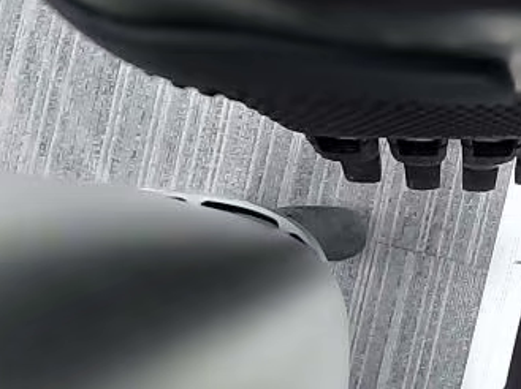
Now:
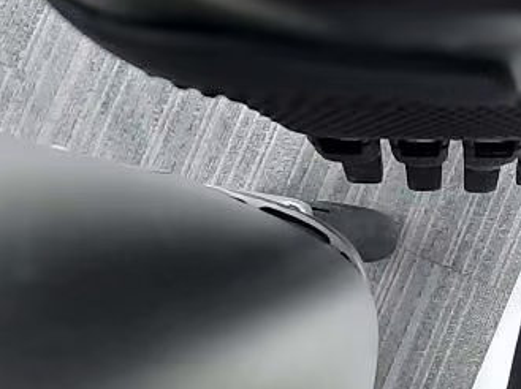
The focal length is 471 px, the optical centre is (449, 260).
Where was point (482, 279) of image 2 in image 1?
[458, 258]
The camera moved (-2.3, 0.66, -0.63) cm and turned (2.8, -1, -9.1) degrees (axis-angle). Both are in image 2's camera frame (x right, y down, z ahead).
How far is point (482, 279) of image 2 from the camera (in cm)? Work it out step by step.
Match in image 1: (458, 258)
Lens distortion: small
With the camera's turn undone = (458, 258) rotated by (-2.8, 1, 9.1) degrees = (465, 283)
Disparity in x = 465 - 482 = -17 px
Pixels from centre = 465 - 449 = 16 px
Depth = (focal length * move right - pixels from centre * move ahead) / disparity = (471 * (-2.3) - 16 * (-0.63)) / (-17) = (-1083.3 - (-10.08)) / (-17) = -1073.22 / (-17) = 63.1 cm
